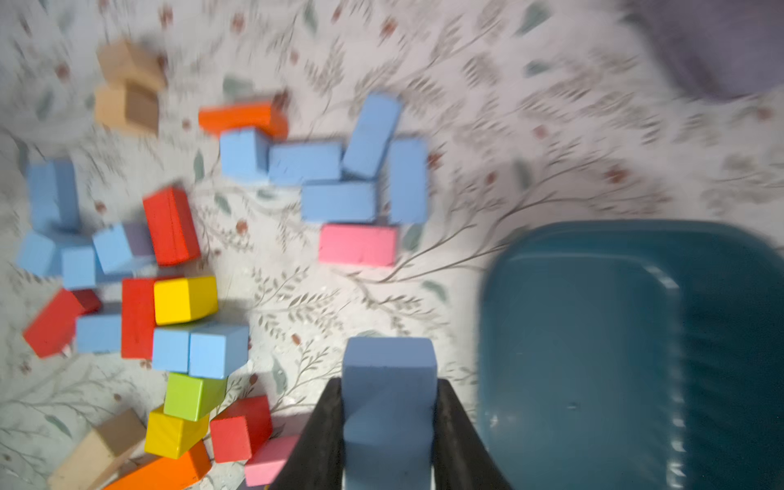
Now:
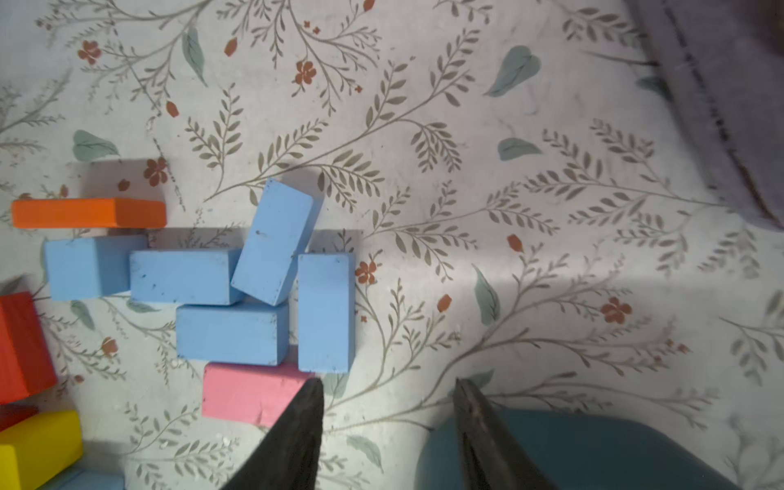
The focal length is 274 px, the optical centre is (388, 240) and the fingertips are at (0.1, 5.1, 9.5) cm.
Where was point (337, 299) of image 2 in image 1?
[417, 170]
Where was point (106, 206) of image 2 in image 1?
[262, 109]
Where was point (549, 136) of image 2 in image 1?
[559, 59]
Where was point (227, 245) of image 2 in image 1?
[336, 141]
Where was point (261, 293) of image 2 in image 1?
[363, 168]
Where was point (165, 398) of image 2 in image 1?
[283, 263]
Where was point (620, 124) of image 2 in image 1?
[608, 47]
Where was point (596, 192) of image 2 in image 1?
[596, 93]
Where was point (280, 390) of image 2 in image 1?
[377, 237]
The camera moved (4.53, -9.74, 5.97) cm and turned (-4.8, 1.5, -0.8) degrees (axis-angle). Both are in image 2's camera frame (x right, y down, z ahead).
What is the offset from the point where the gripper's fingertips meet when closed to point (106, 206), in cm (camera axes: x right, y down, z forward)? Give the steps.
Match in image 1: (262, 109)
Lens distortion: small
With the camera's turn undone = (262, 109) rotated by (4.8, -1.5, 0.8) degrees = (249, 76)
Shift in x = 249 - 106 = 143 px
Pixels from centre = 249 - 388 = -139 px
Depth = (focal length · move right - pixels from centre · move ahead) / shift = (274 · 4.53 - (-139) · 5.97) / 143 = (1241.22 - (-829.83)) / 143 = 2071.05 / 143 = 14.5 cm
Right of the camera = (x - centre x) · depth / focal length = (106 - 388) · 14.5 / 274 = -14.9 cm
Down from the camera = (y - centre y) · depth / focal length = (206 - 240) · 14.5 / 274 = -1.8 cm
From the fingertips = (right, down, depth) - fingertips = (-14.9, -1.8, 14.5) - (0.1, 5.1, 9.5) = (-15.0, -6.9, 5.0) cm
Between the fingers? no
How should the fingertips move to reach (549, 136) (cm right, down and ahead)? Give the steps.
Match in image 1: (559, 59)
Lens distortion: small, but non-square pixels can throw off triangulation
Depth ≈ 14.9 cm
Right of the camera ≈ 8.7 cm
Down from the camera ≈ -5.2 cm
From the fingertips = (right, down, depth) - fingertips = (8.7, -5.2, 14.9) - (0.1, 5.1, 9.5) = (8.6, -10.3, 5.4) cm
Between the fingers? no
